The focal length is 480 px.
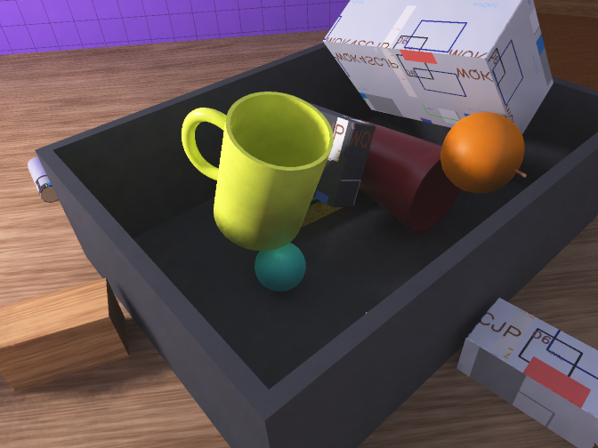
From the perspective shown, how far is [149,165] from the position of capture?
45.0cm

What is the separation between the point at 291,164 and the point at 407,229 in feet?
0.46

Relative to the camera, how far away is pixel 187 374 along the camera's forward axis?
0.32m

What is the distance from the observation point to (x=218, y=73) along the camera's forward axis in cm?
76.8

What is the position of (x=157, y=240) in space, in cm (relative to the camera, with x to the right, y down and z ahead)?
(-13.8, 1.6, 47.3)

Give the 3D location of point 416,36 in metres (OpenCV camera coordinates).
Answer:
(0.094, -0.150, 0.383)

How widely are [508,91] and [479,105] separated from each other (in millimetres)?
27

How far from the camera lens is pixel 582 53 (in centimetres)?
239.5

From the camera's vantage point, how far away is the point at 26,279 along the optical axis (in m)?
0.45

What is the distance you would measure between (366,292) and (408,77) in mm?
191

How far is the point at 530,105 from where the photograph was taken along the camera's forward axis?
1.319ft

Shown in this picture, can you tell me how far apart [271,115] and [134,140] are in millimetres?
138

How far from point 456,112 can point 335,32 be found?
0.439ft

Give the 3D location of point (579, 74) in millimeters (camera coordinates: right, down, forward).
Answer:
(1313, -701, 2224)

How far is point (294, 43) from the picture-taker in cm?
85.1

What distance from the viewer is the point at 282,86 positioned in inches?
20.00

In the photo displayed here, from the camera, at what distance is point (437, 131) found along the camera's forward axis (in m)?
0.56

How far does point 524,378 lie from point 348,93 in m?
0.39
